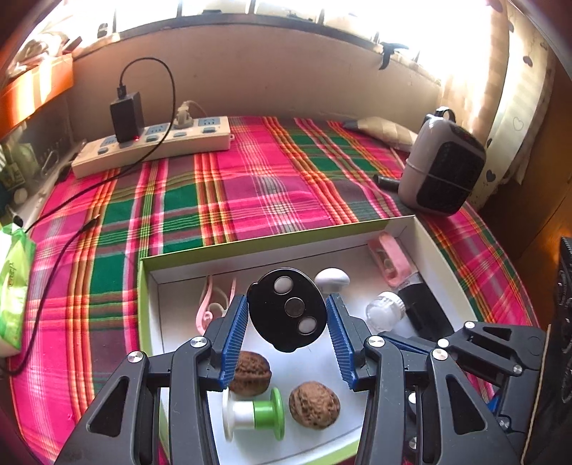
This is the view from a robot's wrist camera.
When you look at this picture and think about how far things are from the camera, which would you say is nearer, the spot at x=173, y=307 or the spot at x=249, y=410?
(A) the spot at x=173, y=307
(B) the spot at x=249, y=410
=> (B) the spot at x=249, y=410
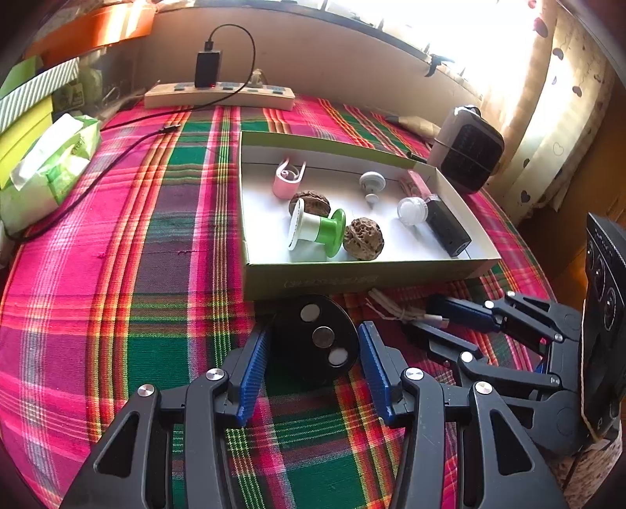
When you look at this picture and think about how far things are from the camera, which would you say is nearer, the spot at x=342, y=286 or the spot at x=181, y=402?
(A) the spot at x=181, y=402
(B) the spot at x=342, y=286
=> (A) the spot at x=181, y=402
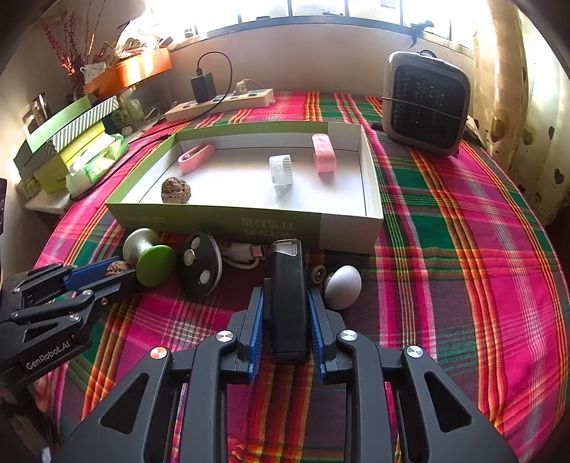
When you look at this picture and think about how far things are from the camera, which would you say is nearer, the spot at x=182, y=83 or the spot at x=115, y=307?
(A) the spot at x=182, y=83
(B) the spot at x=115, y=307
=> (B) the spot at x=115, y=307
